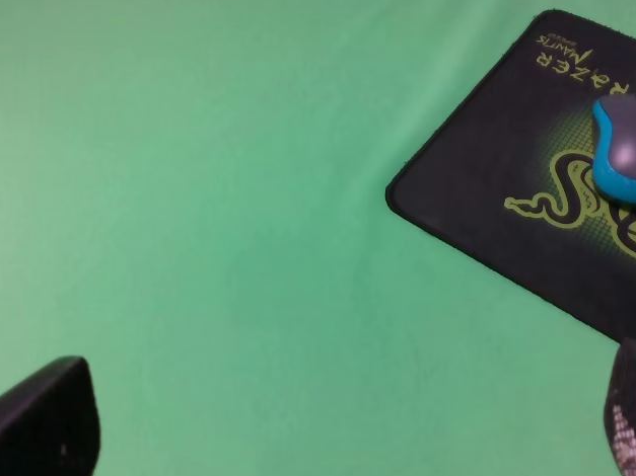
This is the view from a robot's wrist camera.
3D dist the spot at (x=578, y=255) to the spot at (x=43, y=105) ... 410 millimetres
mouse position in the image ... (x=625, y=149)
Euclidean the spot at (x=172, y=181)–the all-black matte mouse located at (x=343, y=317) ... Not in the image
